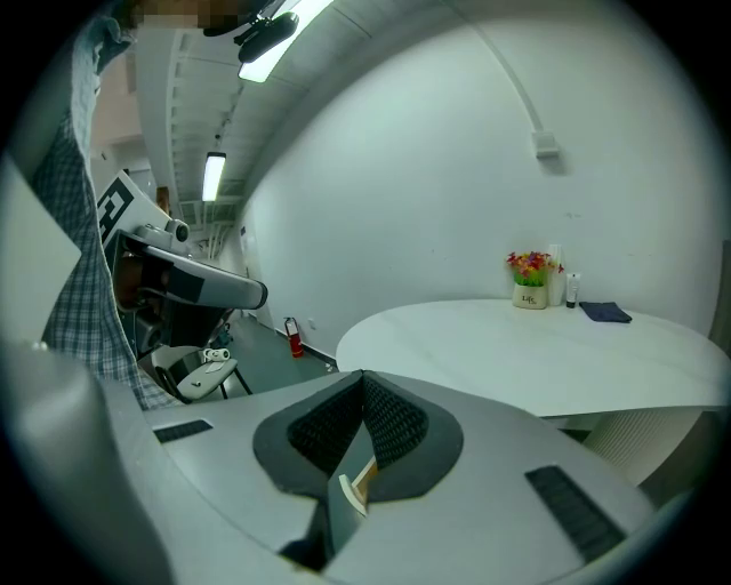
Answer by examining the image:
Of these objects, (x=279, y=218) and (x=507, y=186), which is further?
(x=279, y=218)

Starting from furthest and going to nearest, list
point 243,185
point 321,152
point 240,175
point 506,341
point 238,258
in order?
1. point 238,258
2. point 243,185
3. point 240,175
4. point 321,152
5. point 506,341

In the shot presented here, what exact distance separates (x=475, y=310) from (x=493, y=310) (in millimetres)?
64

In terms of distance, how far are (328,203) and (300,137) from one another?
758mm

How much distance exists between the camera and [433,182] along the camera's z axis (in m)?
0.654

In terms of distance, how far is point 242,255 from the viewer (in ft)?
9.441

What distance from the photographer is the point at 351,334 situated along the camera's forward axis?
53.7cm

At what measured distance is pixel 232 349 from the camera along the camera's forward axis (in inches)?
81.76

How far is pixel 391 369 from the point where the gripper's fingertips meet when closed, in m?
0.263

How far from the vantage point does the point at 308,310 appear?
157.8 centimetres

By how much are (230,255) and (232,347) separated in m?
2.977

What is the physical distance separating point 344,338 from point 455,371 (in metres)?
0.322

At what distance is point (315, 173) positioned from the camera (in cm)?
110.5

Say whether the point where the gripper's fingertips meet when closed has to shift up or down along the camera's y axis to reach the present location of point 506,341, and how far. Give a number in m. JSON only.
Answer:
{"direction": "down", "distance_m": 0.069}

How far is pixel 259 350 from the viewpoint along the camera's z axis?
2003 mm

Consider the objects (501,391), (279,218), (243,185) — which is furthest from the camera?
(243,185)

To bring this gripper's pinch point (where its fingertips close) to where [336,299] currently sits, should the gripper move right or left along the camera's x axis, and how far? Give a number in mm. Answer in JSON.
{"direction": "left", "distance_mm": 213}

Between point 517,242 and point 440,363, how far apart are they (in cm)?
55.3

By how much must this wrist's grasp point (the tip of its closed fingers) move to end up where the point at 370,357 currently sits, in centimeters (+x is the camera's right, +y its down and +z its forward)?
(1.8, 10.6, 28.9)

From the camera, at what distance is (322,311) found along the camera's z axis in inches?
56.42

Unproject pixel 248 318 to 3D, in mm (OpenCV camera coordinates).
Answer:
(-2750, 652, 3570)

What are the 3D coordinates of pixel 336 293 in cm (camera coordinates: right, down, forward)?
(-21.6, 2.0, 124.9)

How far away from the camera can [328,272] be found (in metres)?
1.253

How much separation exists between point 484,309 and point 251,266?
3.117 metres

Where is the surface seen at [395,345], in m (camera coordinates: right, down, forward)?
(0.077, 0.143, 0.431)

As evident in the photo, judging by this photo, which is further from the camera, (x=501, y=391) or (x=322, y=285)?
(x=322, y=285)

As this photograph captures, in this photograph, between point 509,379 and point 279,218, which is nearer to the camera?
point 509,379
